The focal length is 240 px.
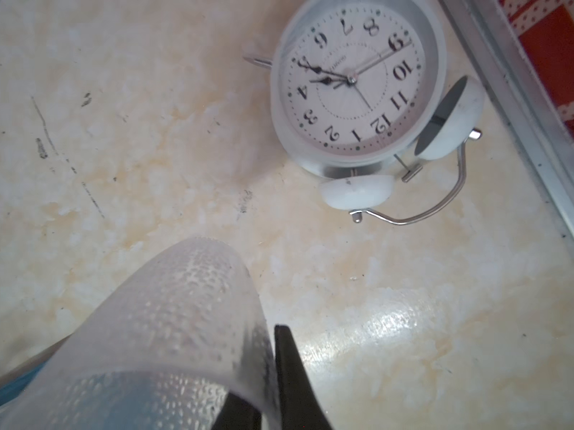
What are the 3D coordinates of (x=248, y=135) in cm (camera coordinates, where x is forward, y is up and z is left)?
(21.3, 6.7, 3.5)

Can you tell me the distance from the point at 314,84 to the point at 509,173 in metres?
0.159

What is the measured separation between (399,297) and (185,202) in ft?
0.675

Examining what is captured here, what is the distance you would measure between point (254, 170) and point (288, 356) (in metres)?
0.162

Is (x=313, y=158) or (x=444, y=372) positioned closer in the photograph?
(x=313, y=158)

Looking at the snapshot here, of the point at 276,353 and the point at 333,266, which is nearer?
the point at 276,353

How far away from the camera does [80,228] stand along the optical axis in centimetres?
24.1

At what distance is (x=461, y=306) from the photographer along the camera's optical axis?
0.206 metres

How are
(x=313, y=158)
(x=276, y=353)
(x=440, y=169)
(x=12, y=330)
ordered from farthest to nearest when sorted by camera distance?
1. (x=12, y=330)
2. (x=440, y=169)
3. (x=313, y=158)
4. (x=276, y=353)

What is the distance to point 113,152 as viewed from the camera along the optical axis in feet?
0.752

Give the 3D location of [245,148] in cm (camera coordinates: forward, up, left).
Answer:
(21.4, 5.6, 3.8)

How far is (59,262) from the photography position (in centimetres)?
24.9

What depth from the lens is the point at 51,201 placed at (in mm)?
243

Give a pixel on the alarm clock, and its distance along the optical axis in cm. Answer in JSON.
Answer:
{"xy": [356, 86], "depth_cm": 15.7}

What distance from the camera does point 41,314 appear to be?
0.845ft

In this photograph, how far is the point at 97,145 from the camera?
230 mm

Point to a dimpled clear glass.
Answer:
(173, 328)

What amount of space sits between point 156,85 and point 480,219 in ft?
0.977

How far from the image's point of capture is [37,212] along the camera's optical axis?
0.806ft
